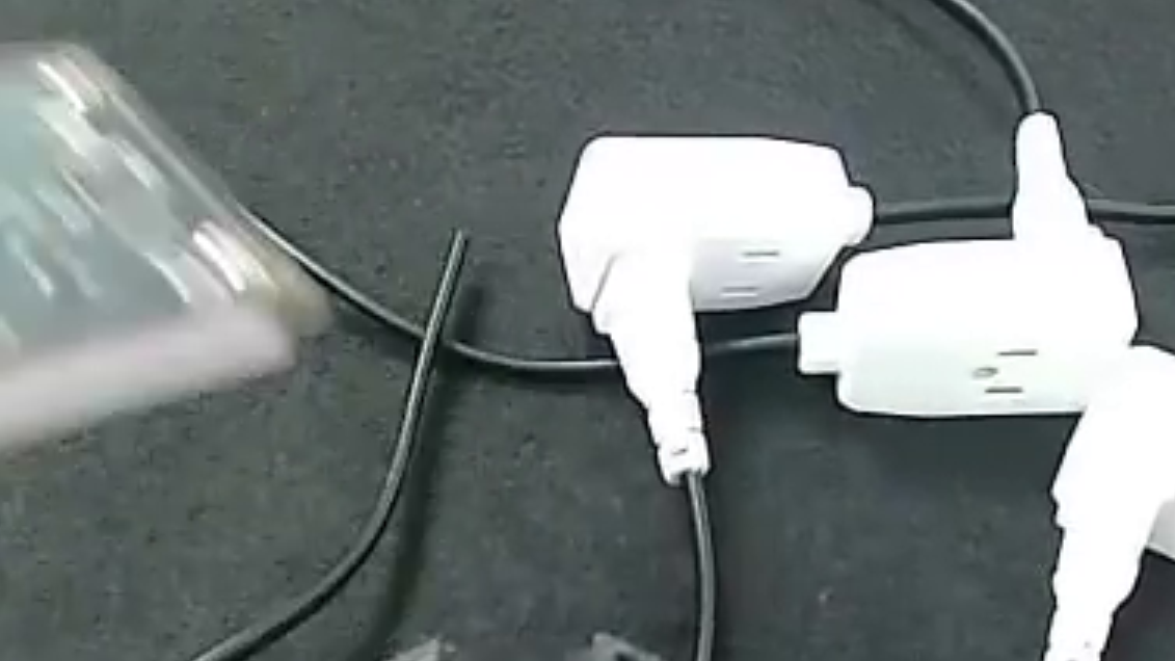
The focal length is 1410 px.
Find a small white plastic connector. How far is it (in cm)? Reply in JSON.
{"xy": [958, 325], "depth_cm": 24.1}
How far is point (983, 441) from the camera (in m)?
0.256
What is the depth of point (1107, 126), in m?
0.300
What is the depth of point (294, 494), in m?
0.245
